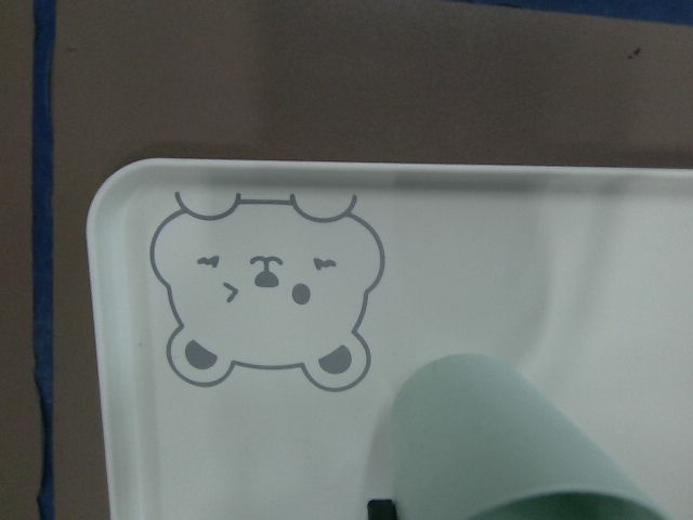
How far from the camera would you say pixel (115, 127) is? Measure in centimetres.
About 21 centimetres.

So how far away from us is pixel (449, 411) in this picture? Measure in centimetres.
About 17 centimetres.

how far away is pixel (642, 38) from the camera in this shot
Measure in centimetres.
About 20 centimetres.

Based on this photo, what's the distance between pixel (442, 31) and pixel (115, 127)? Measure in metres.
About 0.14 metres.

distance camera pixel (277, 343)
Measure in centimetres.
About 23 centimetres.

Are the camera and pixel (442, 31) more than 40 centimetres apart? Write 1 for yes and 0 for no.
0

